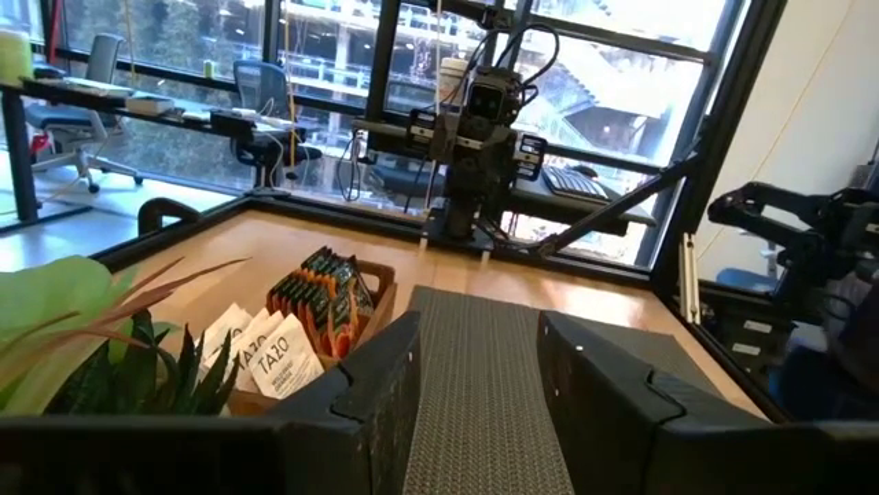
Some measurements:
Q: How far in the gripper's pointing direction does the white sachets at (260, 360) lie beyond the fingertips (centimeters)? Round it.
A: 14 cm
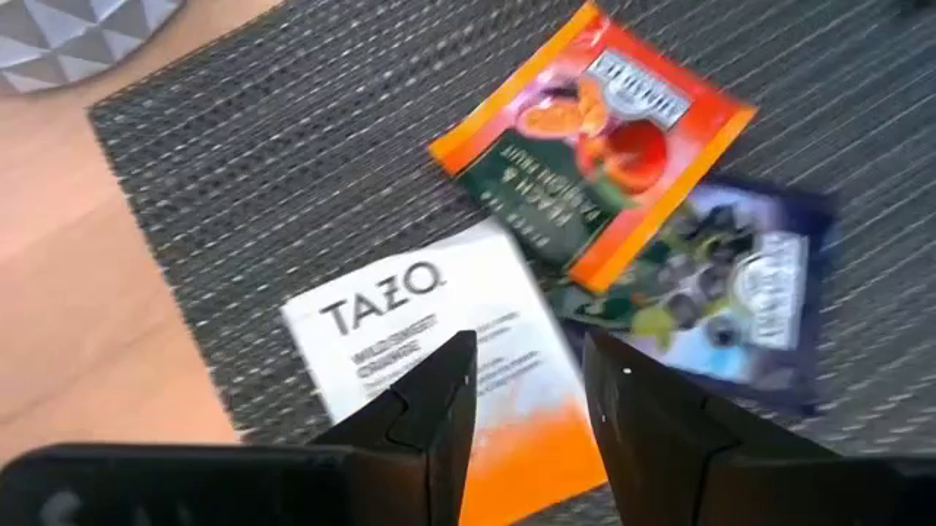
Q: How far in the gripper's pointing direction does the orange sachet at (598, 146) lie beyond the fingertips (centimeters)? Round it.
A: 5 cm
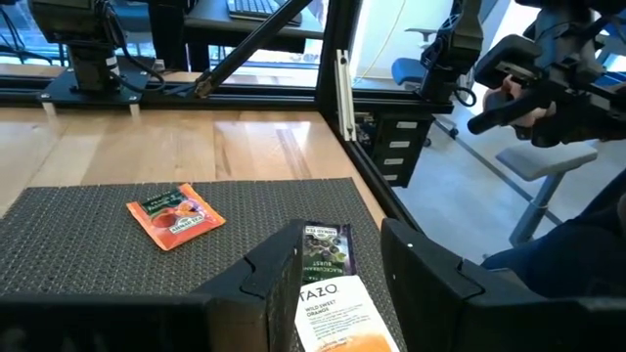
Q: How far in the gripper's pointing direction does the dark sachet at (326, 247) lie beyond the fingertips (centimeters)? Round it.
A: 18 cm
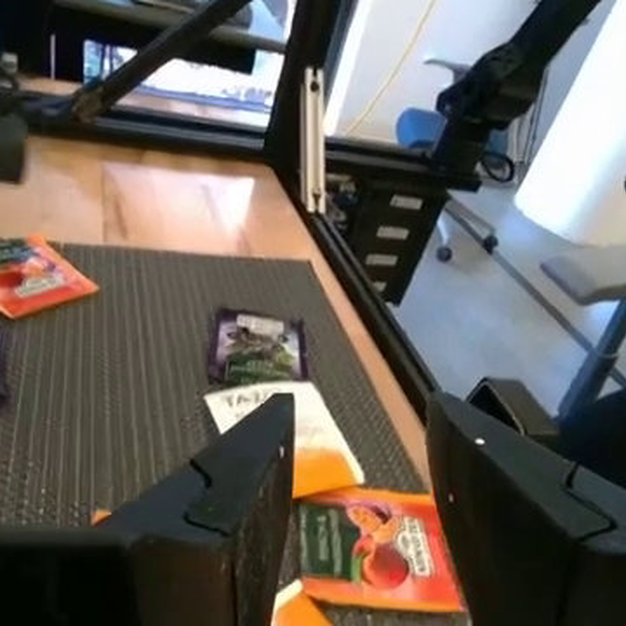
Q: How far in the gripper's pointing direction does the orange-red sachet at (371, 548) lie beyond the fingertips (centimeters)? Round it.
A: 12 cm
